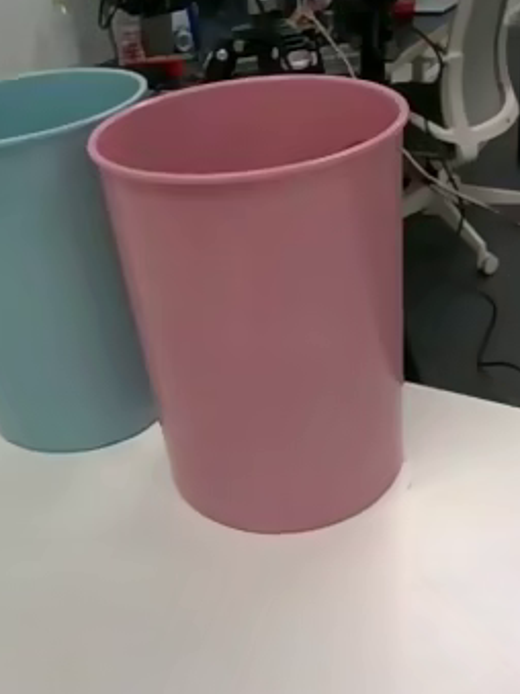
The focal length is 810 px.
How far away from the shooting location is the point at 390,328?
1.407ft

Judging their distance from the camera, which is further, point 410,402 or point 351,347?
point 410,402

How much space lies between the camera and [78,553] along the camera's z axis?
471 mm

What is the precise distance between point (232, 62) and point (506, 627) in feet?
2.536

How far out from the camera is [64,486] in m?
0.523

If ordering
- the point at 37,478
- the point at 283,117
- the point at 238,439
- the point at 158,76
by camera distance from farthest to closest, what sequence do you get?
the point at 158,76
the point at 37,478
the point at 283,117
the point at 238,439

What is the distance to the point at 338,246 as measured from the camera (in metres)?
0.375

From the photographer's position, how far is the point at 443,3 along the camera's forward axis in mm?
2288

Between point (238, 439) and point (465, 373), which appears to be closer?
point (238, 439)

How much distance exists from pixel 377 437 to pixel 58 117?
0.326m

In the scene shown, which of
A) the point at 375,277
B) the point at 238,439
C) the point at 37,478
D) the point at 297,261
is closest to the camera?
the point at 297,261

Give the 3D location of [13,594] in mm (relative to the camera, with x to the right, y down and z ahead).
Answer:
(-138, 138, 450)

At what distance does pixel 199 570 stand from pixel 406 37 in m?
1.817

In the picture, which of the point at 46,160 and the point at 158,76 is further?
the point at 158,76

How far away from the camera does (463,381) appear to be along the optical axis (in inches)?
77.24

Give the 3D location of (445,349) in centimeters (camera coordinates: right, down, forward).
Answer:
(47.4, 0.3, 208.0)

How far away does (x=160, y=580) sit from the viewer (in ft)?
1.472

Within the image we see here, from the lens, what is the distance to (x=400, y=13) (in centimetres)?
207.2

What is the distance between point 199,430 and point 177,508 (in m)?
0.076

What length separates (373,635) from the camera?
0.406 metres

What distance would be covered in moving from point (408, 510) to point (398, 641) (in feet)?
0.298

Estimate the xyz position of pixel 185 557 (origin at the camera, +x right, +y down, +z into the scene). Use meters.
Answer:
(-0.043, 0.120, 0.462)

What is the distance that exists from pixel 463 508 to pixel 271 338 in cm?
16.7
